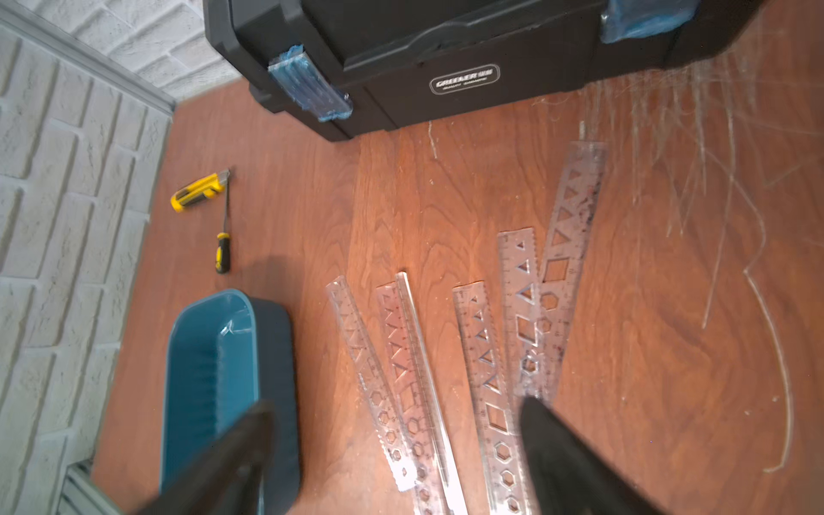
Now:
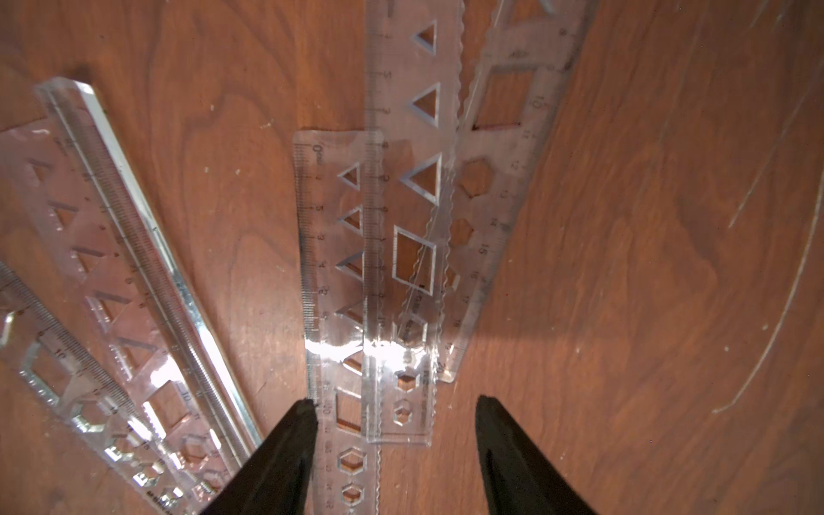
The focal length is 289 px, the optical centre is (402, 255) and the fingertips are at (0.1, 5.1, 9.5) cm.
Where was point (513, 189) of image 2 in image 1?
[567, 306]
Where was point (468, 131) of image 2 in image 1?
[542, 280]
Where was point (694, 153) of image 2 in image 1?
[659, 289]
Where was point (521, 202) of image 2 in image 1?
[571, 312]
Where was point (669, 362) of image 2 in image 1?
[700, 416]
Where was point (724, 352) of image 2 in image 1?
[745, 413]
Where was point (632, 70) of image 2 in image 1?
[612, 256]
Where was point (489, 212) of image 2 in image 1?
[557, 316]
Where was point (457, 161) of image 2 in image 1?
[539, 291]
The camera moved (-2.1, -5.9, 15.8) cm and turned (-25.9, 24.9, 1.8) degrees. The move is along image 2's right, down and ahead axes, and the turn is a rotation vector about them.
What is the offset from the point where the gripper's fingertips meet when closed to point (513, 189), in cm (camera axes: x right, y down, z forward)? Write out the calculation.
Match in image 1: (567, 306)
Lens distortion: small
Corrected for the turn = (567, 306) rotated by (25.9, -24.9, -1.8) degrees = (426, 170)
Shift in x = 426 - 513 = -87 px
Pixels from centre = 426 - 402 = 24 px
Depth = (focal length * move right - pixels from centre * move ahead) / shift = (289 * (-2.1) - 24 * 15.8) / (-87) = (-606.9 - 379.2) / (-87) = -986.1 / (-87) = 11.3 cm
Right of the camera ≈ 4.4 cm
Down from the camera ≈ -2.4 cm
Offset = (right, down, depth) - fingertips = (4.4, -2.4, 11.3) - (0.1, 5.1, 9.5) = (4.3, -7.5, 1.8) cm
Between the fingers? no
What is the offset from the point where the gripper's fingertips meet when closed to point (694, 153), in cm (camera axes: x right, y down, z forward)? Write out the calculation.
Match in image 1: (659, 289)
Lens distortion: small
Corrected for the turn = (659, 289) rotated by (25.9, -24.9, -1.8) degrees = (494, 155)
Shift in x = 494 - 694 = -200 px
Pixels from centre = 494 - 402 = 92 px
Depth = (focal length * move right - pixels from centre * move ahead) / shift = (289 * (-2.1) - 92 * 15.8) / (-200) = (-606.9 - 1453.6) / (-200) = -2060.5 / (-200) = 10.3 cm
Right of the camera ≈ 10.5 cm
Down from the camera ≈ -3.4 cm
Offset = (right, down, depth) - fingertips = (10.5, -3.4, 10.3) - (0.1, 5.1, 9.5) = (10.4, -8.5, 0.8) cm
Between the fingers? no
